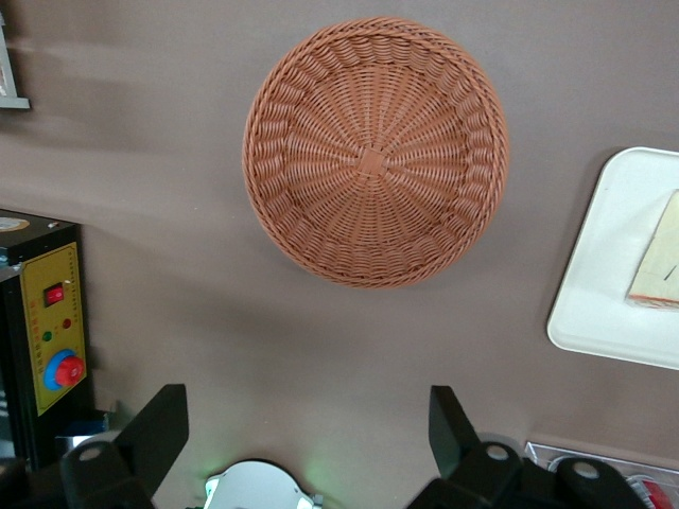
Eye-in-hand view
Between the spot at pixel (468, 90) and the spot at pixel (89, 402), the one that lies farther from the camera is the spot at pixel (89, 402).
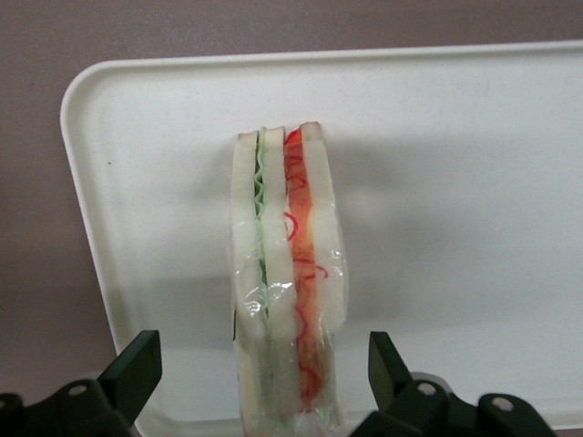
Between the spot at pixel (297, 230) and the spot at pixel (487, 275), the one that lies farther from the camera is the spot at pixel (487, 275).
